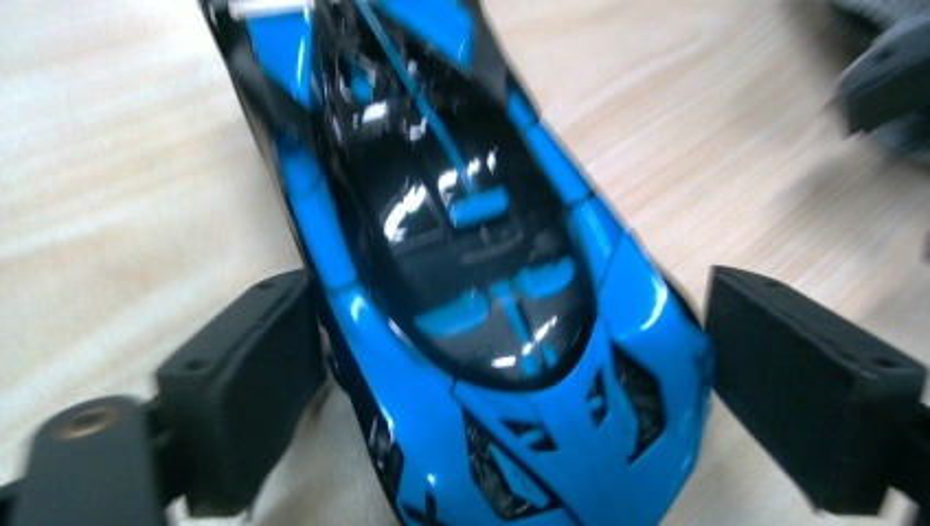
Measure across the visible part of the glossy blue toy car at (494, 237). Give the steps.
True size ≈ 5.4 cm
Edge pixels: (326, 299), (602, 199)
Apparent size = √((602 − 326)² + (299 − 199)²) = 294 px
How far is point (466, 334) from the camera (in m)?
0.08
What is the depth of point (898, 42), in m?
0.11
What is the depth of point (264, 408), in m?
0.07
